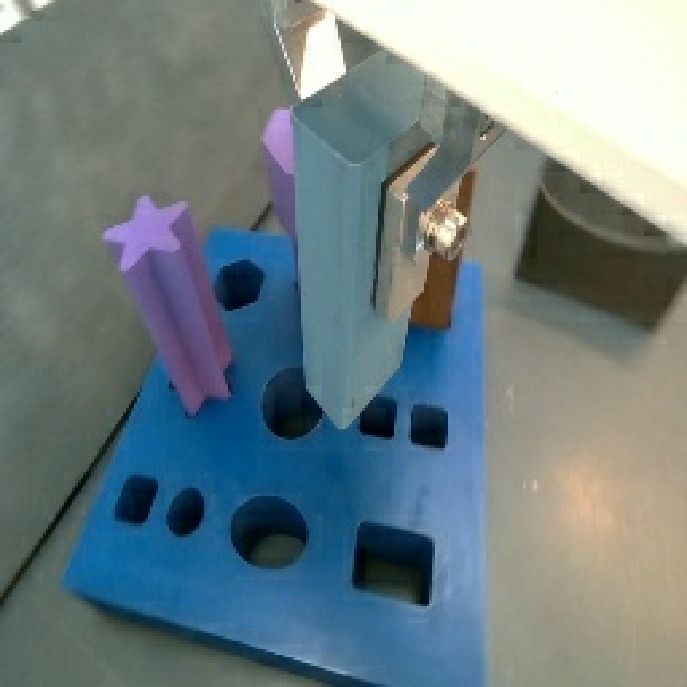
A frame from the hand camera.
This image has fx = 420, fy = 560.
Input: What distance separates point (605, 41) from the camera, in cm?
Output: about 6.6 centimetres
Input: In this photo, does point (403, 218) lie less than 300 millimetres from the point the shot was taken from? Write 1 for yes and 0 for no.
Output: 1
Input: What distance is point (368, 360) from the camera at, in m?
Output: about 0.174 metres
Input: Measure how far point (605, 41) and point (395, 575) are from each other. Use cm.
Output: about 25.2 centimetres
